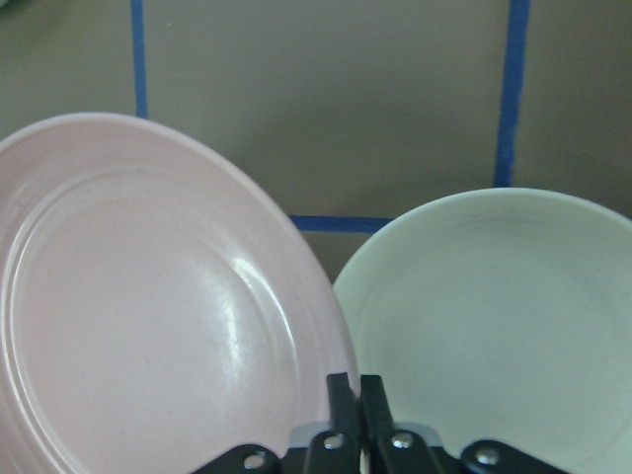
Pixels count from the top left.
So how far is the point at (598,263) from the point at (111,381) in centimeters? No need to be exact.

around 23cm

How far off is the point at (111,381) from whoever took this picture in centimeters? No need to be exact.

around 20cm

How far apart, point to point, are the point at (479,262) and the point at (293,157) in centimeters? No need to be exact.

around 13cm

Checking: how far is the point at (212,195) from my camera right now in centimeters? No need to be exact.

around 17cm

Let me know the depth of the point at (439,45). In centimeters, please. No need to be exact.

around 25cm

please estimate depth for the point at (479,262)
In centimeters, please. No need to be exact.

around 25cm

